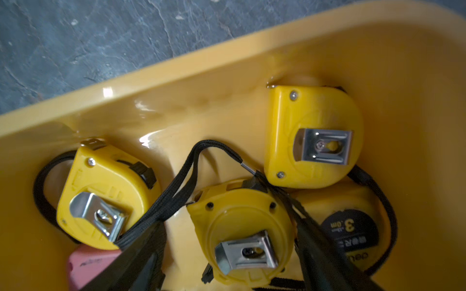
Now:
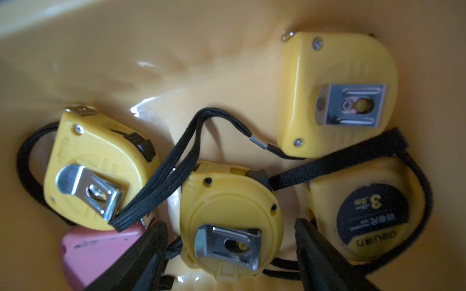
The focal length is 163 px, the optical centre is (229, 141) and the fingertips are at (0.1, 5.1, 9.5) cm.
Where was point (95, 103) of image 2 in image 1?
[105, 136]
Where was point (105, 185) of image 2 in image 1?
[111, 210]
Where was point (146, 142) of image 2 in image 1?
[148, 171]
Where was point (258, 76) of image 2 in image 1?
[248, 113]
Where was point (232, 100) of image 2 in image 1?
[225, 133]
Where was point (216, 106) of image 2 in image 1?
[211, 138]
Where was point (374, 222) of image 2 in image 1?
[348, 243]
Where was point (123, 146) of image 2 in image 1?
[128, 176]
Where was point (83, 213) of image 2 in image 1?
[90, 234]
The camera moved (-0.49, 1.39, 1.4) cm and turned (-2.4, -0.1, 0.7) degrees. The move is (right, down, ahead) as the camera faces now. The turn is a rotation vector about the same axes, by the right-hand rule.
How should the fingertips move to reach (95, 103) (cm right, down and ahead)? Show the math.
Match in image 1: (105, 136)
Lens distortion: small, but non-square pixels can throw off triangulation
Depth ~ 9.4 cm
Right of the camera = (x - centre x) * depth / focal length = (95 - 229) * 9.4 / 163 = -7.7 cm
Down from the camera = (y - centre y) * depth / focal length = (103 - 141) * 9.4 / 163 = -2.2 cm
From the fingertips = (right, down, depth) - fingertips = (-7.7, -2.2, 9.4) - (0.1, 5.1, 9.5) = (-7.8, -7.3, -0.1) cm
Between the fingers? no
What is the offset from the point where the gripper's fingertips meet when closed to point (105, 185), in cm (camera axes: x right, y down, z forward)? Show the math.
Match in image 1: (111, 210)
Lens distortion: small, but non-square pixels can throw off triangulation
Depth ~ 8.4 cm
Right of the camera ~ -6.4 cm
Down from the camera ~ 2.1 cm
From the fingertips = (right, down, depth) - fingertips = (-6.4, 2.1, 8.4) - (0.1, 5.1, 9.5) = (-6.5, -3.0, -1.1) cm
Between the fingers? no
